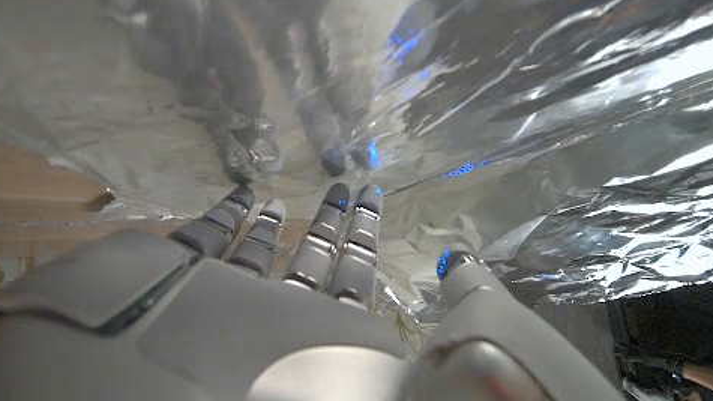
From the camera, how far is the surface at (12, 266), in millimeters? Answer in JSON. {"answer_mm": 366}
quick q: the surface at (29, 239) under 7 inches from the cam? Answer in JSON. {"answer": false}
